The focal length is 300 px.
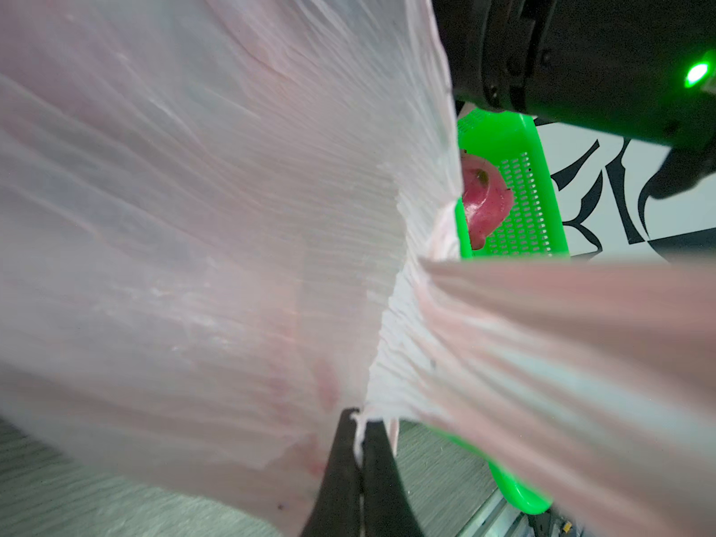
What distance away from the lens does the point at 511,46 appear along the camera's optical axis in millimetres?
102

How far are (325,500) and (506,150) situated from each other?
441mm

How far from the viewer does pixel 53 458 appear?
0.418ft

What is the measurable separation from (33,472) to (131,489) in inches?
1.50

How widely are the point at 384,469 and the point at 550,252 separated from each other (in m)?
0.40

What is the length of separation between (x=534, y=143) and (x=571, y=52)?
345 millimetres

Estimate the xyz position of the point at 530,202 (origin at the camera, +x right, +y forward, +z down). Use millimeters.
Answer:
(226, 393, -82)

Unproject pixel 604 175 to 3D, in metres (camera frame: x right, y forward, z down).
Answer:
(0.516, 0.630, -0.184)

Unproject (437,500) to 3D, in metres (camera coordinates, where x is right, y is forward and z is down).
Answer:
(0.073, 0.283, 0.200)

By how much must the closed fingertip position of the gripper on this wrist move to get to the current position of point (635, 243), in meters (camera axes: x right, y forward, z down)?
(0.550, 0.503, -0.095)

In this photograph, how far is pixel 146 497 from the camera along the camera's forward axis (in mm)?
146

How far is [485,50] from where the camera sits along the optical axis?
0.350 ft

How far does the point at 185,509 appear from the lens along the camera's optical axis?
0.510 feet

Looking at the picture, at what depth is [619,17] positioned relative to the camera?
88mm

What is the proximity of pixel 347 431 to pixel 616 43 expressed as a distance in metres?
0.13

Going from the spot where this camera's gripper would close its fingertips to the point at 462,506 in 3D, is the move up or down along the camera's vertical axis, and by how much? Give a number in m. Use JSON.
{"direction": "down", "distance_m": 0.173}

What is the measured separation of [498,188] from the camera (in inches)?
11.70

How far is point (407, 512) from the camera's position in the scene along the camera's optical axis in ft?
0.21

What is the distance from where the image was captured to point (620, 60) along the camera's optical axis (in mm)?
91

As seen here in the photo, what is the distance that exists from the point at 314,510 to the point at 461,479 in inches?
12.48

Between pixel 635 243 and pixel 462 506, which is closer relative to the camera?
pixel 462 506
